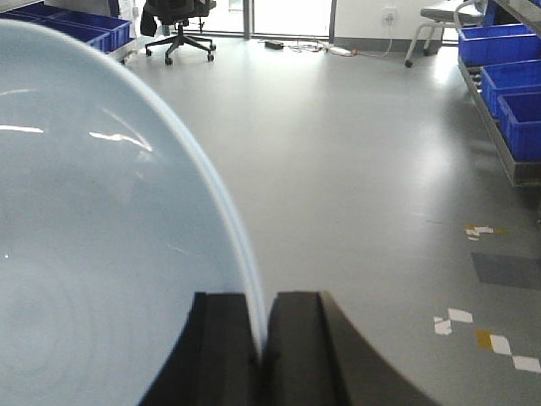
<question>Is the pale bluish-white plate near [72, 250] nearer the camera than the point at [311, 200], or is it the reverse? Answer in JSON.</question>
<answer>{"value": "pale bluish-white plate near [72, 250]"}</answer>
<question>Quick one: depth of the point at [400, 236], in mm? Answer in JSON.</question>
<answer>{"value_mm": 1925}</answer>
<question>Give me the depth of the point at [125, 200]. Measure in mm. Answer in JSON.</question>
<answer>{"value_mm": 147}</answer>
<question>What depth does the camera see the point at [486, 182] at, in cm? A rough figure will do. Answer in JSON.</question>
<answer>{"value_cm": 230}</answer>
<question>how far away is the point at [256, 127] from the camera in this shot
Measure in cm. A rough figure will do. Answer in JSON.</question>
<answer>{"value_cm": 290}</answer>
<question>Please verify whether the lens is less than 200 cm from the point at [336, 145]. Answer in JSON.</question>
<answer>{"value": false}</answer>
